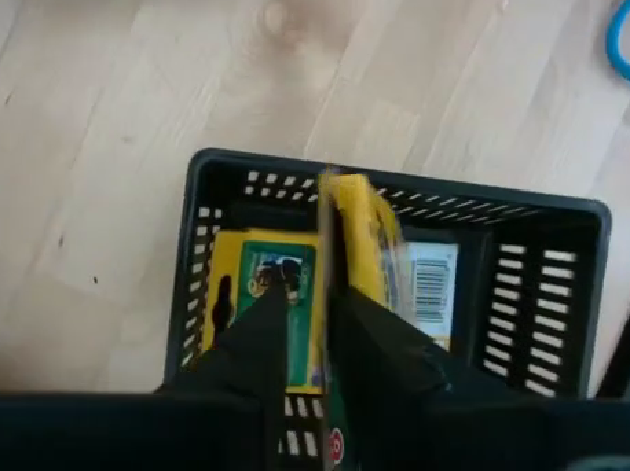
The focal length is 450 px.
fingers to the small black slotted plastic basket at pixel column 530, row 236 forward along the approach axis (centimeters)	8
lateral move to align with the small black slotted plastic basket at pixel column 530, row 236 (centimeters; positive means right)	+10
